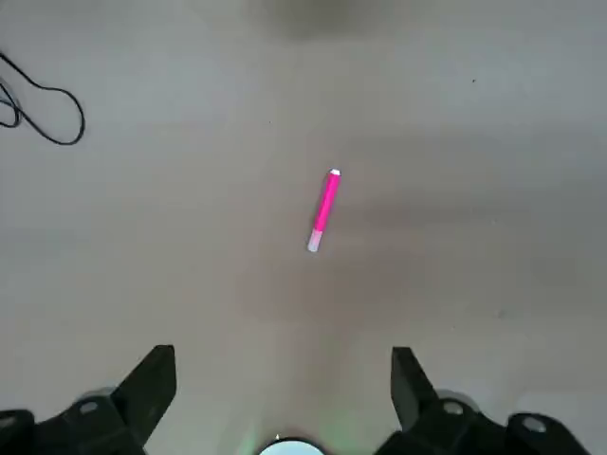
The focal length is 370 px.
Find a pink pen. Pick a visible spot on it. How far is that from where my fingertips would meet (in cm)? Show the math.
Where the fingertips would meet: at (285, 352), depth ≈ 15.6 cm
Pink pen: at (323, 210), depth ≈ 56.3 cm
Forward = object depth − fingertip depth = 56.3 − 15.6 = 40.7 cm
Right of the fingertips ≈ 3.7 cm
Down from the fingertips ≈ -8.4 cm
Distance = √(forward² + right² + down²) = √(40.7² + 3.7² + (-8.4)²) = 41.7 cm
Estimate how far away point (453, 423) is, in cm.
8.9
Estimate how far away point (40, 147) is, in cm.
52.6
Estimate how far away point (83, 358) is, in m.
0.633
